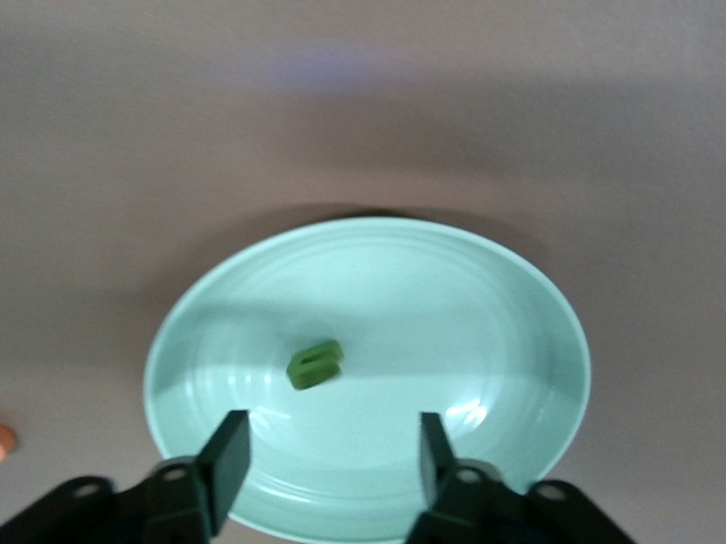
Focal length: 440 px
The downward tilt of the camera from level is 61°.
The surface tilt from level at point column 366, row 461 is 0°.
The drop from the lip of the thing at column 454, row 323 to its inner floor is 2 centimeters.
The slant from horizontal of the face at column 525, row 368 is 21°.
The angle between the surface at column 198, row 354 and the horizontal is 39°.
